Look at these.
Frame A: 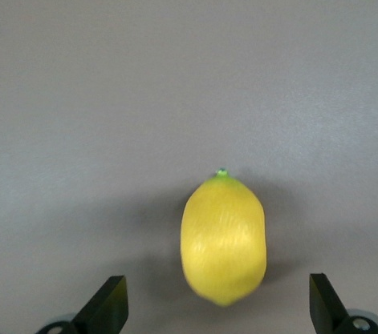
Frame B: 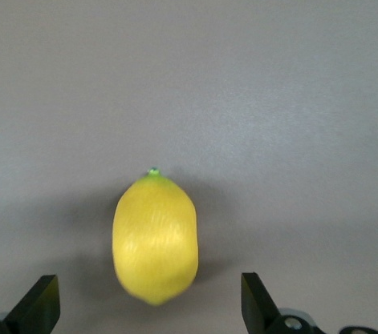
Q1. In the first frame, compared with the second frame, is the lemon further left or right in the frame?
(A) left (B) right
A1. (B) right

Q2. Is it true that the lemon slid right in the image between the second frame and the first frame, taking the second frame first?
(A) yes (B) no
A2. (A) yes

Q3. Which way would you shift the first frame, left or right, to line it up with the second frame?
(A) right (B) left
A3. (B) left

